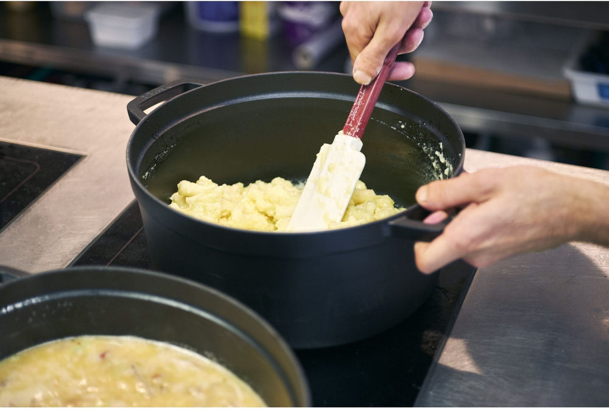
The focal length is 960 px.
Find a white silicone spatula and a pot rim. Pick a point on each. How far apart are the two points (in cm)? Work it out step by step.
White silicone spatula: pixel (340, 162), depth ≈ 89.9 cm
Pot rim: pixel (284, 234), depth ≈ 74.2 cm
Difference across the image ≈ 8.0 cm
Depth difference = 89.9 - 74.2 = 15.7 cm
Distance = √(difference across the image² + depth difference²) = √(8.0² + 15.7²) = 17.6 cm
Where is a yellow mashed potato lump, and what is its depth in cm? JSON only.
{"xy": [268, 203], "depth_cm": 93.9}
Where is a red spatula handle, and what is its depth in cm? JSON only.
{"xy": [368, 98], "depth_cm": 90.8}
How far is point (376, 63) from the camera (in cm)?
90.1
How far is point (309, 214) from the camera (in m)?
0.900
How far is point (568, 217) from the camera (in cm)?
78.2
